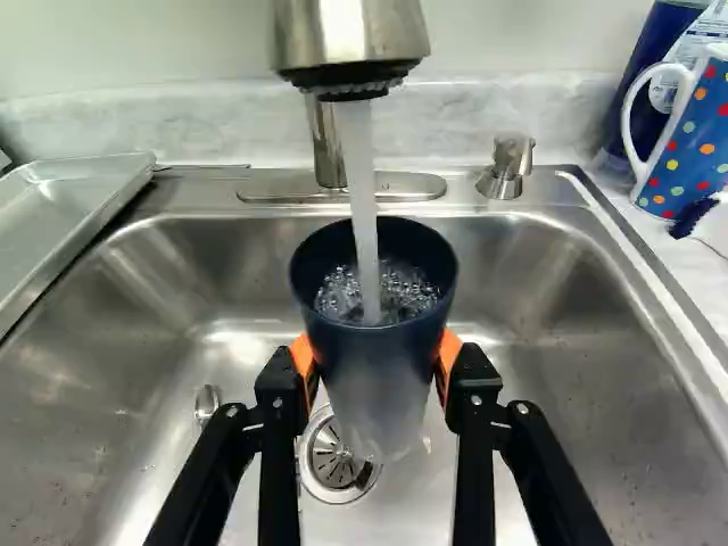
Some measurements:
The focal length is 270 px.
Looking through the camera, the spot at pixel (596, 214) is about 29.7 cm away.
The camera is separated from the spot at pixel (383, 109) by 34.3 cm.
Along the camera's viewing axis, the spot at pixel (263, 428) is 11.3 cm out.
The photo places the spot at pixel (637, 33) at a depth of 29.5 cm.
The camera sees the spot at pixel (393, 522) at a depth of 30.0 cm.
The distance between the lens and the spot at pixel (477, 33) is 30.6 cm.
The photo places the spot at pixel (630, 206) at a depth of 30.4 cm.
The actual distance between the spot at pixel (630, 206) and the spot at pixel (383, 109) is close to 31.2 cm.
